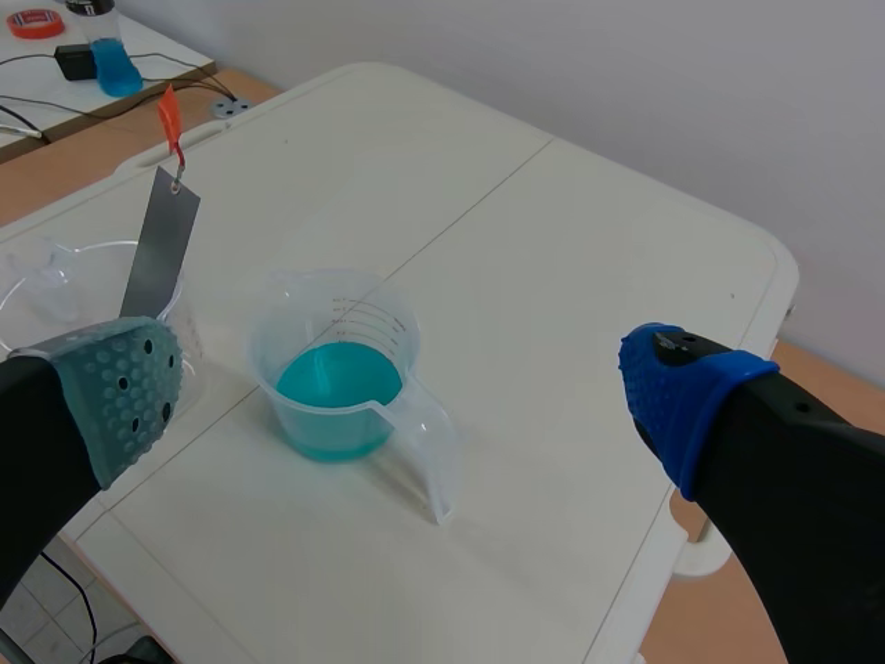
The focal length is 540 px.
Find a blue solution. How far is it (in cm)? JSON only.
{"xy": [118, 75], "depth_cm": 92.5}
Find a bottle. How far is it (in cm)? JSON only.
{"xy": [105, 33], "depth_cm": 88.3}
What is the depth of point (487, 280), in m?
0.45
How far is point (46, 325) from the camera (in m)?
0.32
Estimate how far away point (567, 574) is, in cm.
30.7
